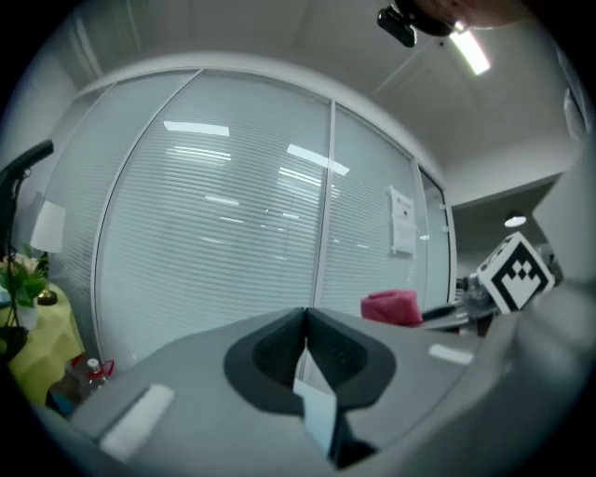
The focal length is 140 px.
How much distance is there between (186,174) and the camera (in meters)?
0.525

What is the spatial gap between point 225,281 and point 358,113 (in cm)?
162.2

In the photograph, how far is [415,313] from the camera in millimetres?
135

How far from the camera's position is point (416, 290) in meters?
1.012

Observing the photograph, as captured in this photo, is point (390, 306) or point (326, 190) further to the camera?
point (326, 190)

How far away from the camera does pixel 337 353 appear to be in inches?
2.67

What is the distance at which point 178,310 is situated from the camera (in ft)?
1.493

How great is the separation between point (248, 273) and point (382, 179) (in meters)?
1.131

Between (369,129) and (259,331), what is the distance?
5.080 ft

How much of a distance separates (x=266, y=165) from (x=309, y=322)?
0.726 m

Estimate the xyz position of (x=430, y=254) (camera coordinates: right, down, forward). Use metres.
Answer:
(1.367, 0.179, 1.151)

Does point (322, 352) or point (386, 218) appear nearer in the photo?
point (322, 352)

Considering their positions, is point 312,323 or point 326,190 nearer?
point 312,323

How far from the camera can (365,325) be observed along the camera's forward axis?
72mm

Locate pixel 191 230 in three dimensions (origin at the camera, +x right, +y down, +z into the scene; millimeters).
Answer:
(-466, -31, 517)

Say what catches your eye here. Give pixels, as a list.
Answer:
- pale blue strip (316, 409)

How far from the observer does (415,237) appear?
1.062 metres

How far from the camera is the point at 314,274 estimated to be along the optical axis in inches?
26.79
